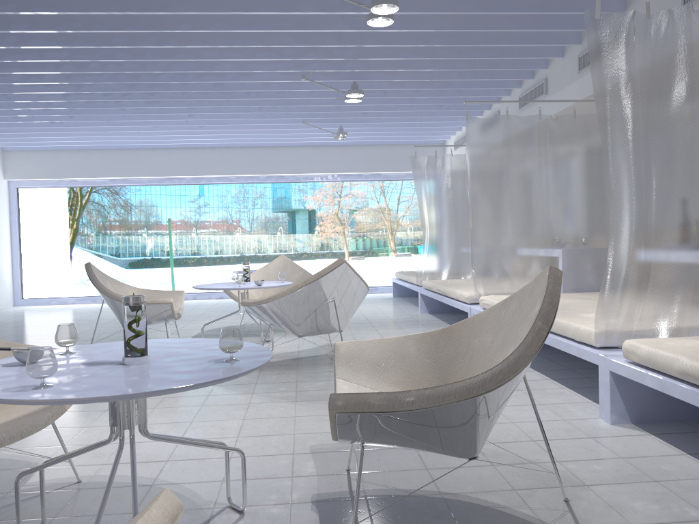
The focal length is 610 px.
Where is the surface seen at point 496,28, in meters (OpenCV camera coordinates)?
(1.13, -1.79, 4.65)

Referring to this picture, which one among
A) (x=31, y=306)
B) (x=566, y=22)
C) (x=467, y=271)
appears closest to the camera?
(x=566, y=22)

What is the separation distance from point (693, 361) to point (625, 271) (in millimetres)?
676

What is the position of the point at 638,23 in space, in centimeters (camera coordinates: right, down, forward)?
(131, -108, 274)

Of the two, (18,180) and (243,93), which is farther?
(18,180)

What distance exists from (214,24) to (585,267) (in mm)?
3514

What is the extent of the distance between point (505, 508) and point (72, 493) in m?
1.47

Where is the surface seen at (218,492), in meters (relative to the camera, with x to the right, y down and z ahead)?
(-0.45, 0.80, 2.09)

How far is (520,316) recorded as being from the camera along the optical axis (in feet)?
6.38

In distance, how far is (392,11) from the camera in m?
3.66

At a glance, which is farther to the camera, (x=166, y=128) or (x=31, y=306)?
(x=31, y=306)

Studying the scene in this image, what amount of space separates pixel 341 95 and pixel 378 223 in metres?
5.21

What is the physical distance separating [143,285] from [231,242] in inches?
72.1

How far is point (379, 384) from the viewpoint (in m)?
2.18

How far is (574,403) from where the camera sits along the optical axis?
3079 mm

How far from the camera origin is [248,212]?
37.8 ft

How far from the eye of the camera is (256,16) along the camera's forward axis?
4.51 m

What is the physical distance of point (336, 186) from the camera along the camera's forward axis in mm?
11635

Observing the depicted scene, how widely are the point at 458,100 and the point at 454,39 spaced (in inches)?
85.8

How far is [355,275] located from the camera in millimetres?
4140

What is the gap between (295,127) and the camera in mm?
8366

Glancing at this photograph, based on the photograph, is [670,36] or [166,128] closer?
[670,36]

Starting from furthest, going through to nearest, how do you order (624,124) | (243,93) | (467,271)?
(467,271) → (243,93) → (624,124)
